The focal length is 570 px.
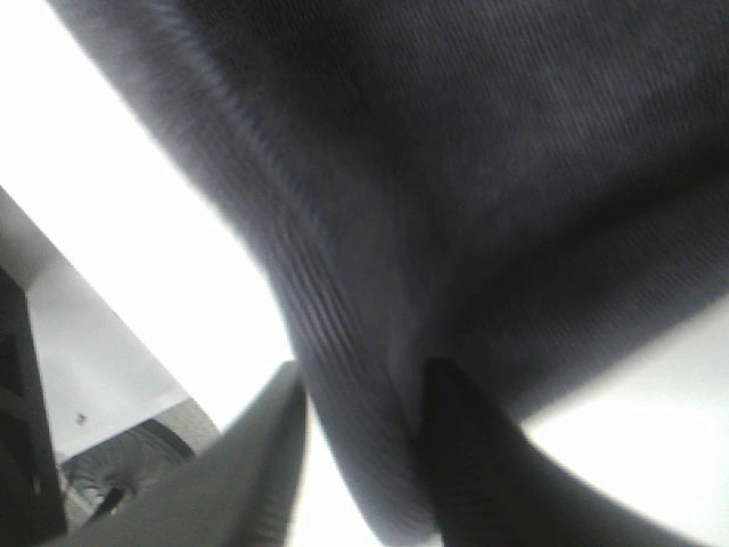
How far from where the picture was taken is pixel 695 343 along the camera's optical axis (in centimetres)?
17.6

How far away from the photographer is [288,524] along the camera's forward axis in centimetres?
9.7

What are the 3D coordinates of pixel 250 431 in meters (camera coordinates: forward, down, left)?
(0.087, 0.027, 0.017)

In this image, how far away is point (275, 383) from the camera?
0.341 feet

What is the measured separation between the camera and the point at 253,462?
79mm

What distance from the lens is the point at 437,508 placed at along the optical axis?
0.339 feet

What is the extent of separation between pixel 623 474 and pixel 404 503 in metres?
0.141

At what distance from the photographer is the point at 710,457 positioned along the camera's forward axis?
0.195m

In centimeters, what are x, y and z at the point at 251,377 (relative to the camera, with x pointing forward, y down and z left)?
(22.4, 4.9, 4.4)

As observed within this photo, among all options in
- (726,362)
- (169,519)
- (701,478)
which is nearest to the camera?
(169,519)

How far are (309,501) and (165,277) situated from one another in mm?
118

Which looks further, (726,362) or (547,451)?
(547,451)

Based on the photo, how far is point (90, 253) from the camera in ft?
0.701

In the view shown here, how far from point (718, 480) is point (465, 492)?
0.164 meters

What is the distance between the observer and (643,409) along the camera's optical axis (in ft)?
0.629

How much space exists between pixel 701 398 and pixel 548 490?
0.467ft

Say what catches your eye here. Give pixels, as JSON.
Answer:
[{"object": "towel", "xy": [456, 171]}]

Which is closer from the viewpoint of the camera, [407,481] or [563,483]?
[563,483]
